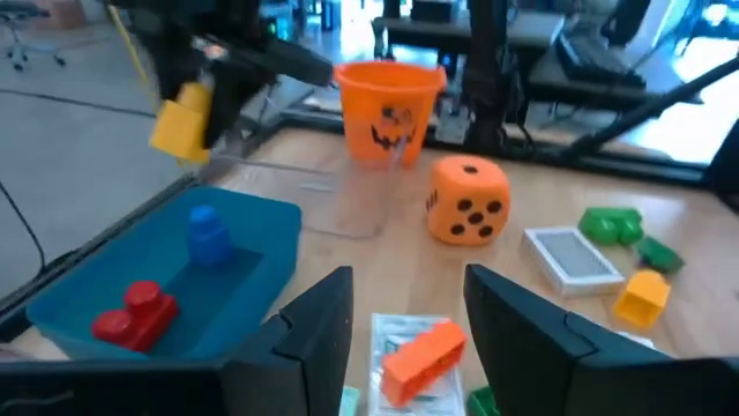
Query: If a robot told to pick up whichever of the small blue plastic brick at [209, 237] or the orange dotted die at [468, 202] is on the right grabbed the wrong one, which did it grab?
(A) the orange dotted die
(B) the small blue plastic brick
Result: (B)
Query: Would a gripper moving from the small blue plastic brick at [209, 237] to the orange dotted die at [468, 202] need to go rightward in the frame?
(A) yes
(B) no
Result: (A)
